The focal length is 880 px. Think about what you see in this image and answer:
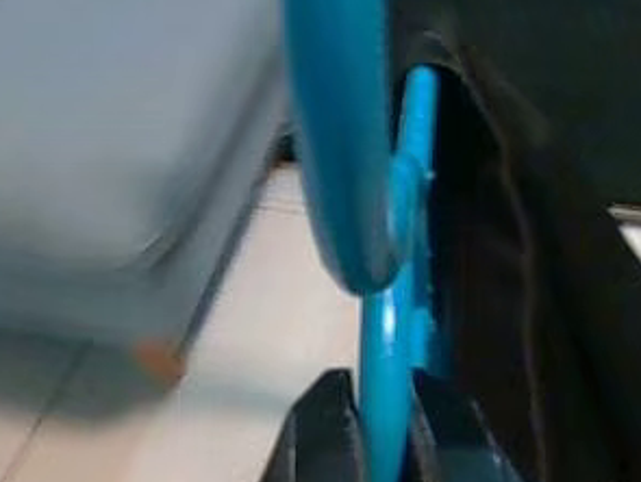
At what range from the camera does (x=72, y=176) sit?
32.67 inches

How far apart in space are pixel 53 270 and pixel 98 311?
0.263ft

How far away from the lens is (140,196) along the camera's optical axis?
81.8 centimetres

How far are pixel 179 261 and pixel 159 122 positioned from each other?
138mm

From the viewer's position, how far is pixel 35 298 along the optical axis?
35.82 inches

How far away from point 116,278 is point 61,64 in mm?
267

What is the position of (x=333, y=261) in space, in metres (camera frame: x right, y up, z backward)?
(0.001, -0.002, -0.079)

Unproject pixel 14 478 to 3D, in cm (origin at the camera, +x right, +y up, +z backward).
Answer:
(-36.4, -28.3, -102.9)

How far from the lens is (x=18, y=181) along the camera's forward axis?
832 millimetres

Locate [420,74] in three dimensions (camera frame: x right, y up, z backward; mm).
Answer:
(15, 25, -137)

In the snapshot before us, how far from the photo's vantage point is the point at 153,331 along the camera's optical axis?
91.1cm

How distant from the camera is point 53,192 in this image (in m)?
0.82

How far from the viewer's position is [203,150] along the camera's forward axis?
87.2cm

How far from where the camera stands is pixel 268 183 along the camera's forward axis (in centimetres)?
134.0

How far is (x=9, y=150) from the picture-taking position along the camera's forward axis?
857mm
